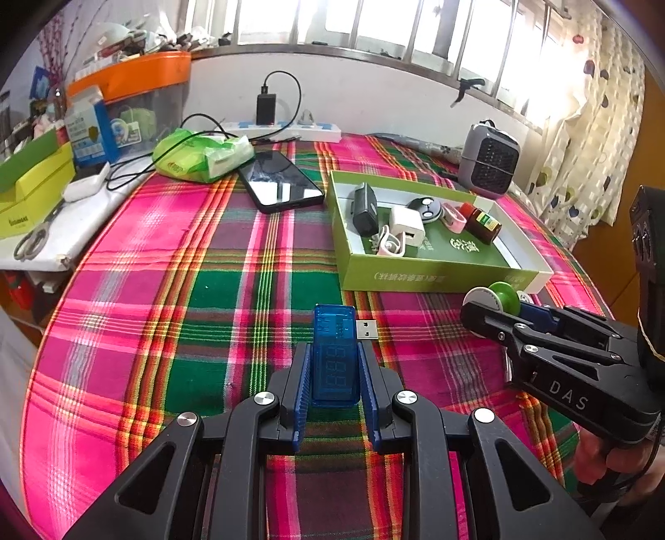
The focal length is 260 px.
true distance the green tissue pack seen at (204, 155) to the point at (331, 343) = 0.265 m
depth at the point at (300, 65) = 0.418 m
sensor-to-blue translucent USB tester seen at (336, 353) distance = 0.113 m
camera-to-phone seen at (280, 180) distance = 0.280 m
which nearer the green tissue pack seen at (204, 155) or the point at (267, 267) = the point at (267, 267)
